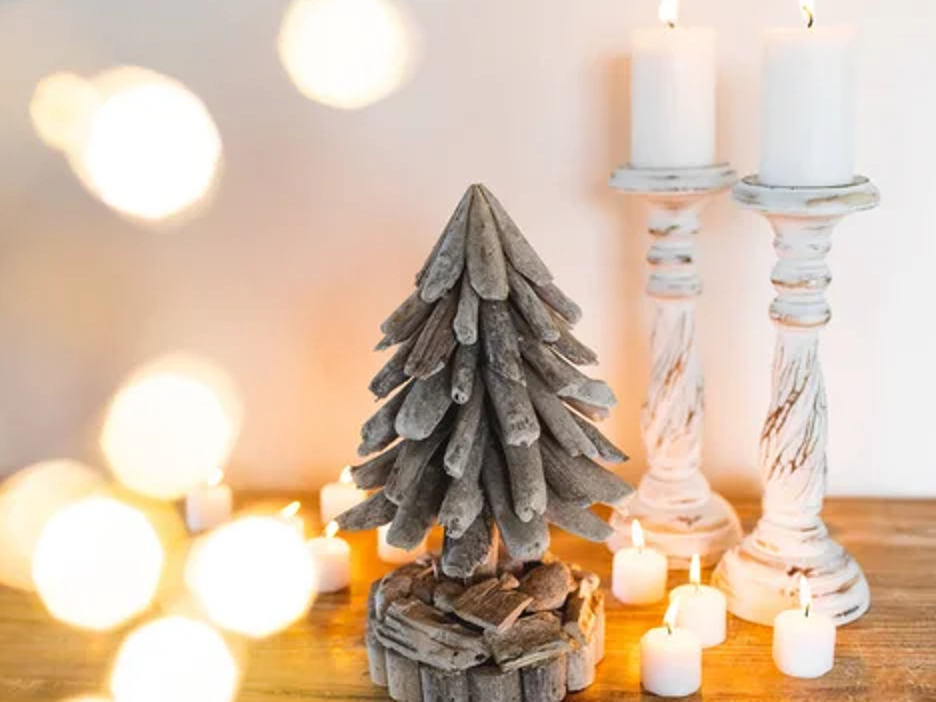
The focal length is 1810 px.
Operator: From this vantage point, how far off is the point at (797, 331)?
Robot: 118.7 cm
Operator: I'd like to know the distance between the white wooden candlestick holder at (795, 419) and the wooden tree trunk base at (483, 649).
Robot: 26.8 cm
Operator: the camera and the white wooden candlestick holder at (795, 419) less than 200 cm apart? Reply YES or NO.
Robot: YES
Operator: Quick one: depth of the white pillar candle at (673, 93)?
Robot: 124.5 cm
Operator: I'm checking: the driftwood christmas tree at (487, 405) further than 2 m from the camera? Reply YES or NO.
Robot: NO
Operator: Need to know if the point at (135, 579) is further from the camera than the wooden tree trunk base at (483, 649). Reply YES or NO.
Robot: YES
